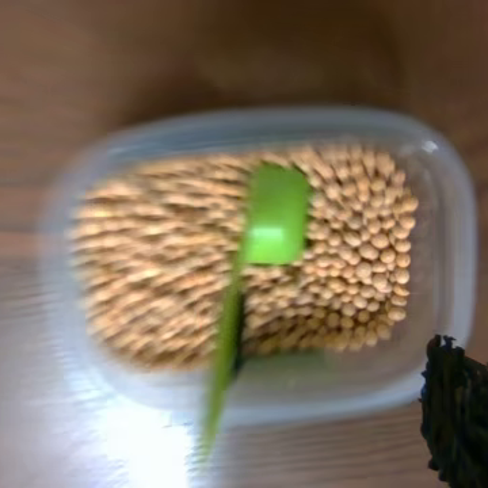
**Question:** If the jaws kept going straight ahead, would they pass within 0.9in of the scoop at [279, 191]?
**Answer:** No

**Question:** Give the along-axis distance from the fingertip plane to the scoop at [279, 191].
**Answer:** Around 0.102m

